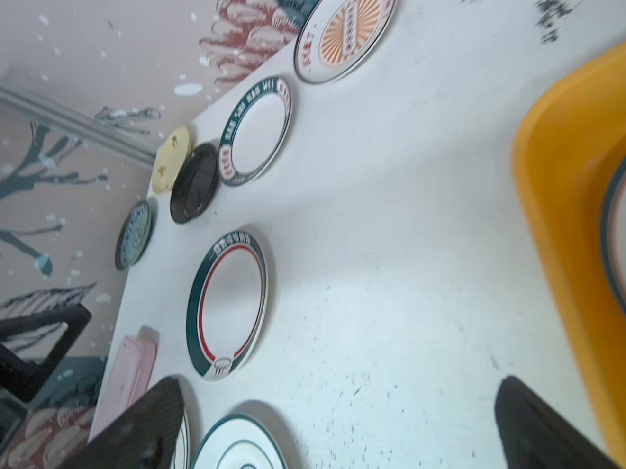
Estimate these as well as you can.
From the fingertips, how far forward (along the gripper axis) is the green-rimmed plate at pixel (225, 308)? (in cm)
28 centimeters
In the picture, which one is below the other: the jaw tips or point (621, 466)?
point (621, 466)
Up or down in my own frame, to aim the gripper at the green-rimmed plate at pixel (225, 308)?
down
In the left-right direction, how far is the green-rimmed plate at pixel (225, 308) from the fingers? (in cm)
15 centimeters to the left
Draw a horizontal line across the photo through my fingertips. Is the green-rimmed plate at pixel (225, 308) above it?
yes
